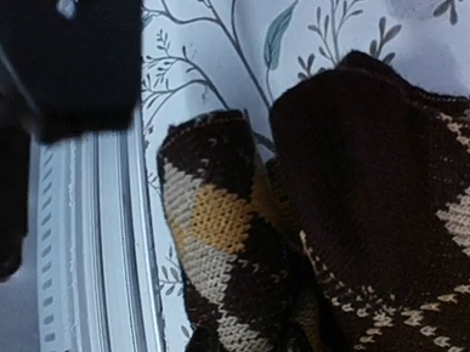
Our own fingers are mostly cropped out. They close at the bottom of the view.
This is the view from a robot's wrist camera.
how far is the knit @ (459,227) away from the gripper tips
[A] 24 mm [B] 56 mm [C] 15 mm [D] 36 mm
B
